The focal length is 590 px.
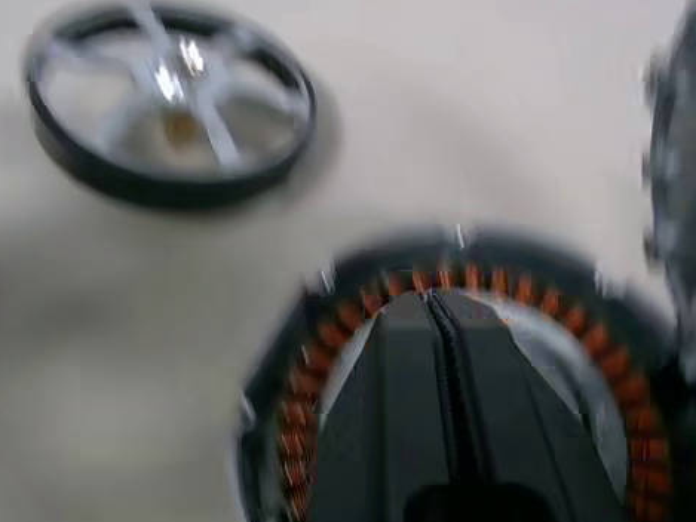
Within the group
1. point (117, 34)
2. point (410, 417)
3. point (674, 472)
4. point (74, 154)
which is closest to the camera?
point (410, 417)

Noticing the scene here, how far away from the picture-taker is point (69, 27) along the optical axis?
0.177 m

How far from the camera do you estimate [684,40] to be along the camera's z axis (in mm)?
94

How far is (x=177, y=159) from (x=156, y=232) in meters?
0.028

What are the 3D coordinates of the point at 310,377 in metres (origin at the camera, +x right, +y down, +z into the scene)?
(-0.008, 0.024, 0.124)

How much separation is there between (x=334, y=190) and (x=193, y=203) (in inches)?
1.68

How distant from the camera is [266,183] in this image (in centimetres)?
16.9

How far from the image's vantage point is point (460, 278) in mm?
139

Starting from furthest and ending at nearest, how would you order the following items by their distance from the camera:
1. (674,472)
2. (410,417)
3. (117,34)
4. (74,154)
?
1. (117,34)
2. (74,154)
3. (674,472)
4. (410,417)

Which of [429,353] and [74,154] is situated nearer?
[429,353]

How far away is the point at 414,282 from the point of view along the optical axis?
0.138 meters

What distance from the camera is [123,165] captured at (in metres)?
0.153

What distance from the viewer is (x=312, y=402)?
0.122m

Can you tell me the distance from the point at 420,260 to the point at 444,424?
0.265 ft

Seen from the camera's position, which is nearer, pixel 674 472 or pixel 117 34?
pixel 674 472

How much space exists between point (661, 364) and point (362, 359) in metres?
0.080

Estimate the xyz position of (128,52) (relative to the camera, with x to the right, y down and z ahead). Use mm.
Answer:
(-66, -63, 175)

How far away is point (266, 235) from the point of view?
0.172 meters

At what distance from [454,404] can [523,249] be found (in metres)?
0.080

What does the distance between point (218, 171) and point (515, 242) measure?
81 millimetres

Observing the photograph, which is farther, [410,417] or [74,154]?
[74,154]

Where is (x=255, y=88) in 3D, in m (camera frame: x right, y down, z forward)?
(-0.028, -0.054, 0.181)

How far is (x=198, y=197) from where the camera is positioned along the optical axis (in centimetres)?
16.1
